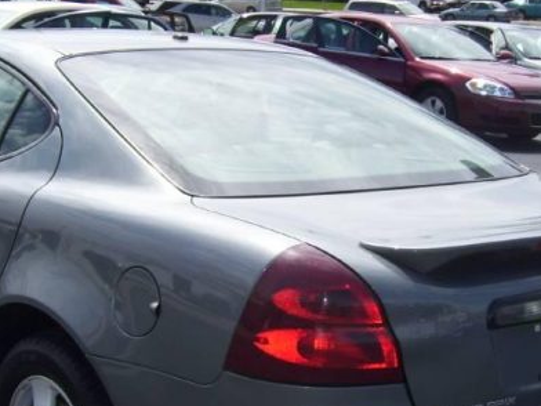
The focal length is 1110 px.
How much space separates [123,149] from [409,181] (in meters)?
0.88

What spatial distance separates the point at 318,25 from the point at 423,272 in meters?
13.2

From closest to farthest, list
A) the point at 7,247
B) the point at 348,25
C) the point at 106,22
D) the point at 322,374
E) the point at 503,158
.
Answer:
1. the point at 322,374
2. the point at 7,247
3. the point at 503,158
4. the point at 106,22
5. the point at 348,25

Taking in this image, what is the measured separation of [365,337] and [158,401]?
56 cm

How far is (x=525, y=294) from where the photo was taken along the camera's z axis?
281 centimetres

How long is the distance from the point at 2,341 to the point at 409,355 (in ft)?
4.58

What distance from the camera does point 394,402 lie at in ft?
8.60

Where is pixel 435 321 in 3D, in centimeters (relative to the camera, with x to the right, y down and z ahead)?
(39, 28, 267)

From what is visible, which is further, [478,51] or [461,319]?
[478,51]

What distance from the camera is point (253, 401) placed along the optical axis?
2.59 meters

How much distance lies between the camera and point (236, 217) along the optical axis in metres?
2.86

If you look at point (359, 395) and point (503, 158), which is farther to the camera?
point (503, 158)

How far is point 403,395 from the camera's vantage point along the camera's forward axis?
8.64ft

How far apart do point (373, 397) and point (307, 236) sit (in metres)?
0.42

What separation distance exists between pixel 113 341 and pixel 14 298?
18.5 inches

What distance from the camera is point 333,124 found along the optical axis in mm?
3753

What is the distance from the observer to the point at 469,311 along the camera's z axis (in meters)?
2.71

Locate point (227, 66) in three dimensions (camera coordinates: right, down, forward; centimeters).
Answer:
(-16, -48, 398)

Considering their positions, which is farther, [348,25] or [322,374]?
[348,25]

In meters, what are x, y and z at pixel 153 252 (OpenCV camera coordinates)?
(-0.30, 0.13, 2.85)

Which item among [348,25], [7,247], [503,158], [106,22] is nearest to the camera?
[7,247]

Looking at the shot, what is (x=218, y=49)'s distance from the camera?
419 cm

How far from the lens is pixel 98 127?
10.9 feet
